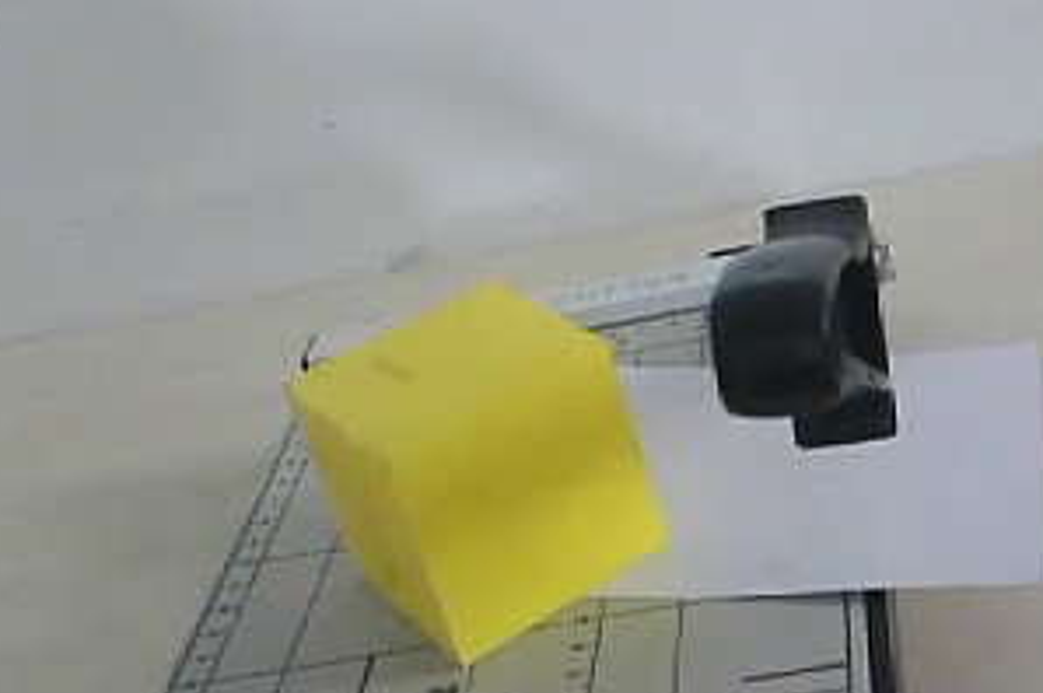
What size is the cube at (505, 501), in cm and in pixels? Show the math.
True size ≈ 8.2 cm
Edges: (414, 318), (558, 606)
Apparent size = √((558 - 414)² + (606 - 318)²) = 322 px
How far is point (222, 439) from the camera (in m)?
0.624
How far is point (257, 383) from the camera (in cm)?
65.7
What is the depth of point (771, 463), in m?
0.453
